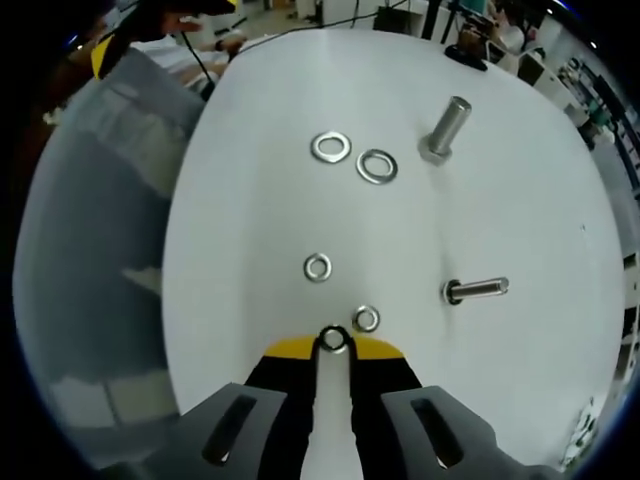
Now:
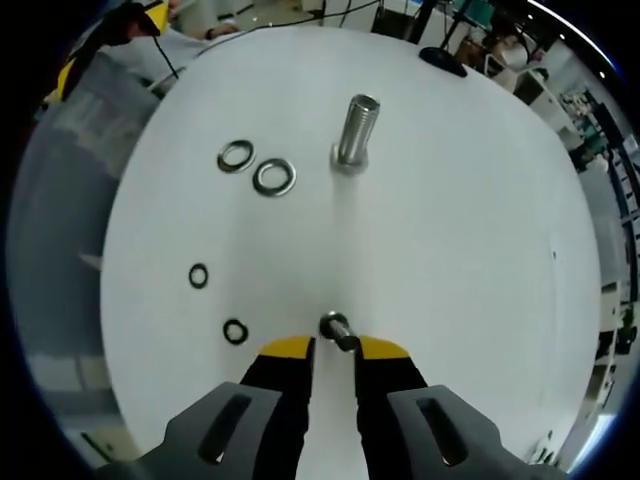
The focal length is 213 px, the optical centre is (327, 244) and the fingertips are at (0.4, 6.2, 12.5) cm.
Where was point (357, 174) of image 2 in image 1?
[443, 163]
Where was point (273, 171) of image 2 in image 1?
[375, 161]
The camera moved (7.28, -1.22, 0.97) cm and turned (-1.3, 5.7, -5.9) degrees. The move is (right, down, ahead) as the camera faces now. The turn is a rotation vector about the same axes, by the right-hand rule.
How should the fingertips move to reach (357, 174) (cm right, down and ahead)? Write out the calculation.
Match in image 1: (443, 163)
Lens distortion: too large to triangulate
Depth ≈ 16.4 cm
Right of the camera ≈ 2.5 cm
Down from the camera ≈ -5.6 cm
From the fingertips = (right, down, depth) - fingertips = (2.5, -5.6, 16.4) - (0.4, 6.2, 12.5) = (2.1, -11.8, 3.9) cm
Would the fingertips close on that exact spot? no
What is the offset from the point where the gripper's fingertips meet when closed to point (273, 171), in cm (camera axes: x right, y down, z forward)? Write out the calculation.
Match in image 1: (375, 161)
Lens distortion: too large to triangulate
Depth ≈ 15.9 cm
Right of the camera ≈ -4.3 cm
Down from the camera ≈ -5.8 cm
From the fingertips = (right, down, depth) - fingertips = (-4.3, -5.8, 15.9) - (0.4, 6.2, 12.5) = (-4.7, -12.0, 3.4) cm
Would the fingertips close on that exact spot? no
